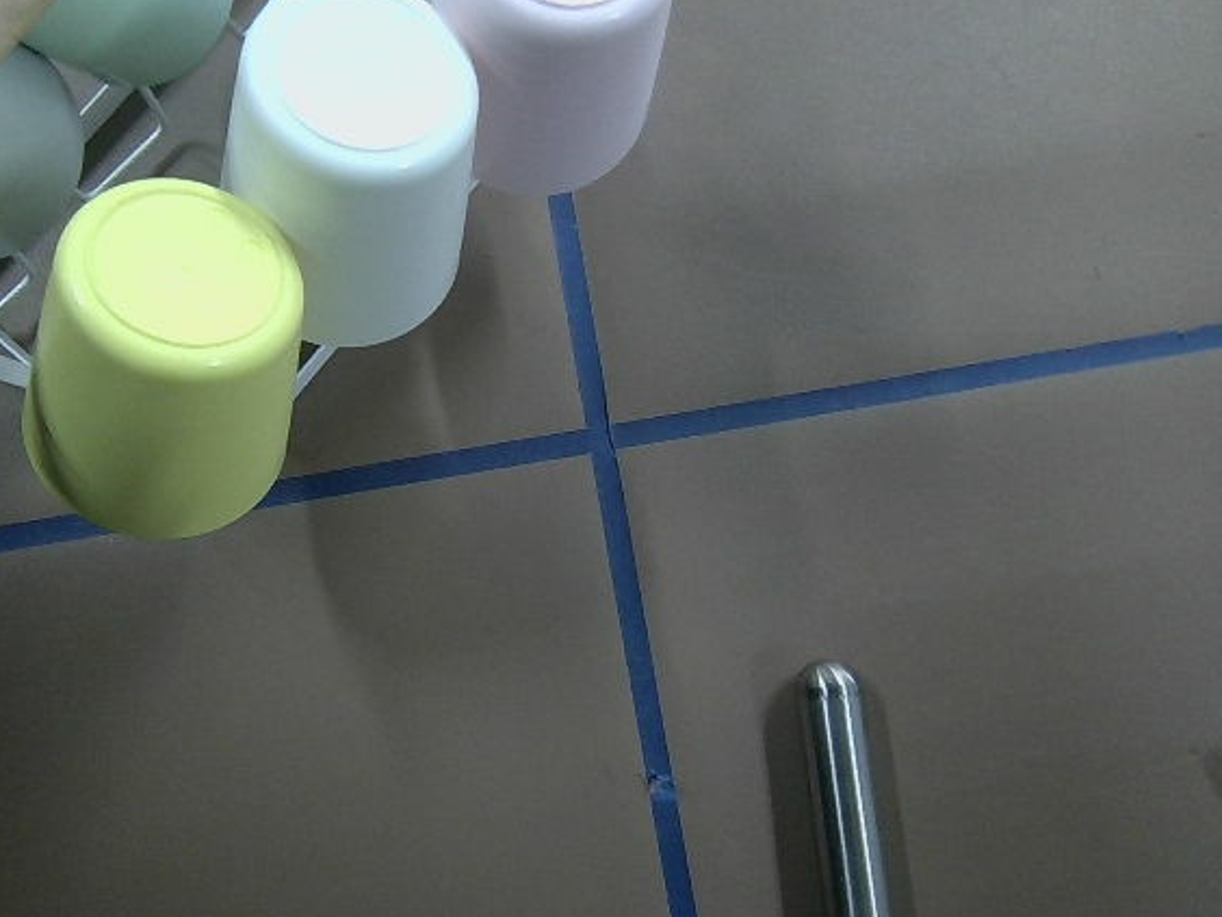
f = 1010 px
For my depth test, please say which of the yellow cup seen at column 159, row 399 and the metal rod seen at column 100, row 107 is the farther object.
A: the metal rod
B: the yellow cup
A: the metal rod
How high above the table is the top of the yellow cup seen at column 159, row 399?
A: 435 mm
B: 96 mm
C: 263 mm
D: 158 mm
D: 158 mm
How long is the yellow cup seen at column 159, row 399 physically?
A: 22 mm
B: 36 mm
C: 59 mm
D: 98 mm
D: 98 mm
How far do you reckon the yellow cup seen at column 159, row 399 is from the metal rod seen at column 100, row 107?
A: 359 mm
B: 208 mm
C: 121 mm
B: 208 mm
